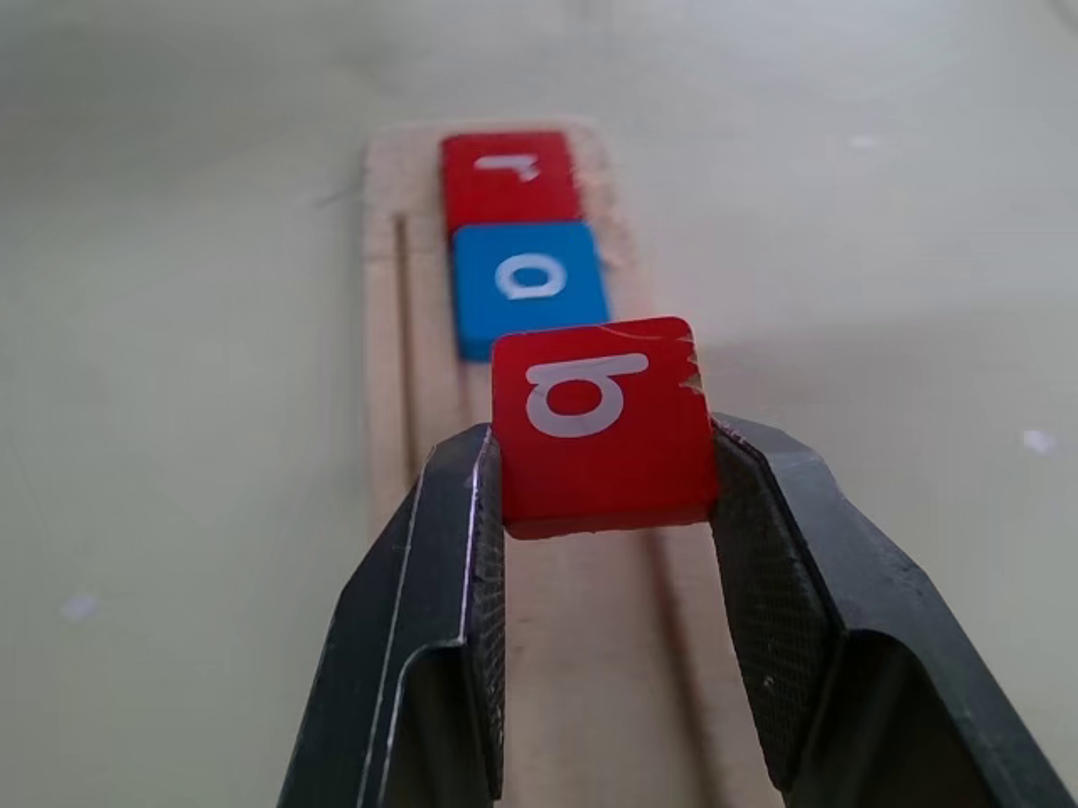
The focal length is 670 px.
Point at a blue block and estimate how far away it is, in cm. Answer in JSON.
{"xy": [522, 276], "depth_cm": 14.5}
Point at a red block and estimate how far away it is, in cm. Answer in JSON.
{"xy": [600, 408], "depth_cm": 9.6}
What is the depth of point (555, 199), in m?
0.161
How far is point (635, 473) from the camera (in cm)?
9.1
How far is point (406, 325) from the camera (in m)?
0.143
